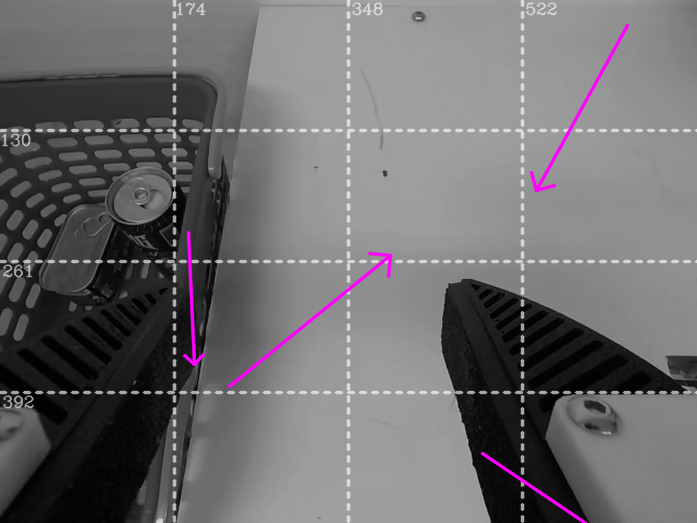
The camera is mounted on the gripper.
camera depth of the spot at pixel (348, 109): 39.0 centimetres
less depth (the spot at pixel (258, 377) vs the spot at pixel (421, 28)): the spot at pixel (258, 377)
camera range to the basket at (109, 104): 37.7 centimetres
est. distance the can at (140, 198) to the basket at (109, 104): 11.1 centimetres
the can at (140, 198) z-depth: 33.5 centimetres
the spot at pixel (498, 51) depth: 42.3 centimetres
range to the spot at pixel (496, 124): 38.0 centimetres
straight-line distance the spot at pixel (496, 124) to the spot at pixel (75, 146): 40.3 centimetres
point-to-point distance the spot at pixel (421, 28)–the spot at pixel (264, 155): 22.4 centimetres
